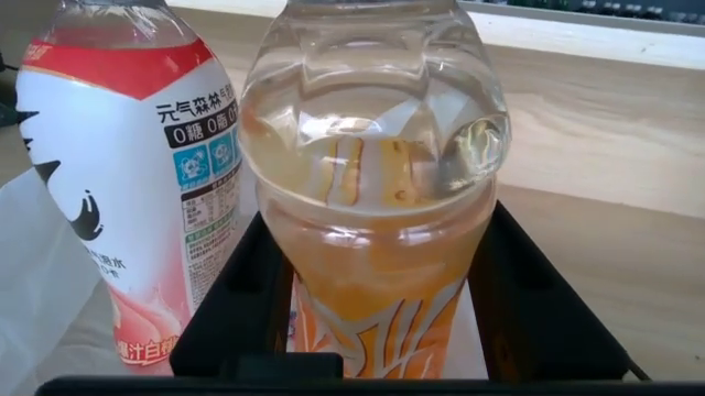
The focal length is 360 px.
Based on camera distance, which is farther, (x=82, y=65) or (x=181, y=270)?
(x=181, y=270)

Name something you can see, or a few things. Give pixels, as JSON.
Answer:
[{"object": "juice bottle", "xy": [375, 198]}]

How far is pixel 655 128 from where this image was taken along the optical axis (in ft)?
1.105

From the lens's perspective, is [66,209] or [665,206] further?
[665,206]

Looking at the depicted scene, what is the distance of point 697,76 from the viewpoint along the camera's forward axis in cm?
30.7

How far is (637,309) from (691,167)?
0.615ft

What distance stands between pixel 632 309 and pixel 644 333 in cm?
2.1

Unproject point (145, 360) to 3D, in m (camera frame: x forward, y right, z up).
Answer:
(0.159, -0.089, -0.071)

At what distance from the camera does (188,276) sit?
142mm

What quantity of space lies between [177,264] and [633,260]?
362mm

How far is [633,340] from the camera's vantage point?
244 millimetres

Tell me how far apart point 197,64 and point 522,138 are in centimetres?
34.3

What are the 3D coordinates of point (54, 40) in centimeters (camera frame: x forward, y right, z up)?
(10.0, -8.2, 4.5)

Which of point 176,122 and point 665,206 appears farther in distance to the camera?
point 665,206

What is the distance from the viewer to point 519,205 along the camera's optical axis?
14.52 inches

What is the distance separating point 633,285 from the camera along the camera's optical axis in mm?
286

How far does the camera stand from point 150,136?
0.107 metres

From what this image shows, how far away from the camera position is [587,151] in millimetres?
363
